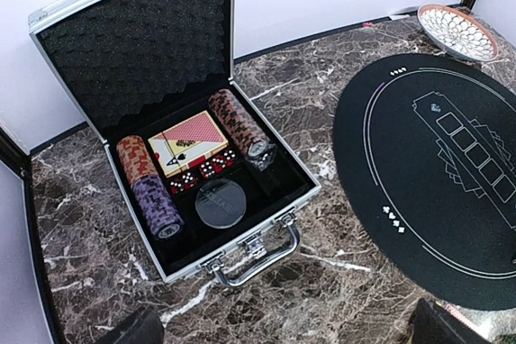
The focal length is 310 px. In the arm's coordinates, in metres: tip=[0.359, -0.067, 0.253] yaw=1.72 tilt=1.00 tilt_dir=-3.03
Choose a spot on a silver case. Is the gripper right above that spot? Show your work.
Silver case: at (45, 17)
Going straight down, the gripper lands at: (272, 336)
Offset right in the picture: about -0.202 m
Offset up in the picture: about 0.202 m
Picture right, in the arm's axes = (cos(yaw), sin(yaw)) = (cos(1.72), sin(1.72)) = (-0.149, 0.989)
Picture up, in the arm's axes = (-sin(yaw), cos(yaw)) = (-0.989, -0.149)
Move = offset right * picture right + offset up * picture up = -0.202 * (-0.149, 0.989) + 0.202 * (-0.989, -0.149) = (-0.170, -0.230) m
Goal = tip + move = (0.359, -0.067) + (-0.170, -0.230) = (0.189, -0.297) m
Distance to move = sqrt((-0.170)^2 + (-0.230)^2) = 0.286 m
Lined up (within 0.02 m)? 0.286 >= 0.02, so no
